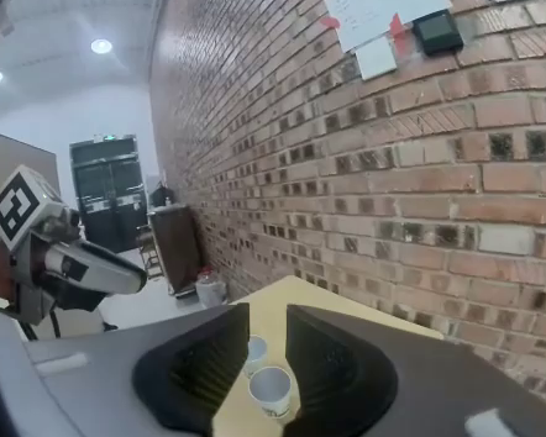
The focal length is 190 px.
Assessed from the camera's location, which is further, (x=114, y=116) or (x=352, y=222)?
(x=114, y=116)

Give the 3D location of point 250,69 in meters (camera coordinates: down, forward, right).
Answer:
(-0.661, 0.689, -0.098)

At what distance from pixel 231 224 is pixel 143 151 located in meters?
4.708

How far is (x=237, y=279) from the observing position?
4.653 feet

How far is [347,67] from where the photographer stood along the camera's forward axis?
390 millimetres

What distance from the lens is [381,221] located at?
449 mm

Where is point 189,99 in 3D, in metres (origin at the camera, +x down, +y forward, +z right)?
(-1.064, 1.398, -0.740)

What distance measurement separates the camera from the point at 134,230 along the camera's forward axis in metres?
4.119

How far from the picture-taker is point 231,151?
99.2cm

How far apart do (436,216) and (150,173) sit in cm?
555.9

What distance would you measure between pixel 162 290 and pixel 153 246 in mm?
1061

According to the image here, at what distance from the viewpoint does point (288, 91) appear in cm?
57.2

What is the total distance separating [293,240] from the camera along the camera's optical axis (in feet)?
2.477

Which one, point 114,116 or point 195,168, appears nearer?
point 195,168

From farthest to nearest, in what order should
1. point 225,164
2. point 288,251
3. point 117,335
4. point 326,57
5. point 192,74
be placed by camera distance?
point 192,74 → point 225,164 → point 288,251 → point 326,57 → point 117,335

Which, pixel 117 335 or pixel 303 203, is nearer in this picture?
pixel 117 335

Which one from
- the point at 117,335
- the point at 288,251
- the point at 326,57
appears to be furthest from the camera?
the point at 288,251

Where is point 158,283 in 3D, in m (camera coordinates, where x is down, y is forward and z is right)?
(0.923, 2.296, -1.602)

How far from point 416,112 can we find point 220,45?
112.0 centimetres

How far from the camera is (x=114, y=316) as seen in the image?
154.9 cm

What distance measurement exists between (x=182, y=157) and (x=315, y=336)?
2359 millimetres

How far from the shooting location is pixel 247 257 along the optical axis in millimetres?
1156

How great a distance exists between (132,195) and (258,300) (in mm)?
5022
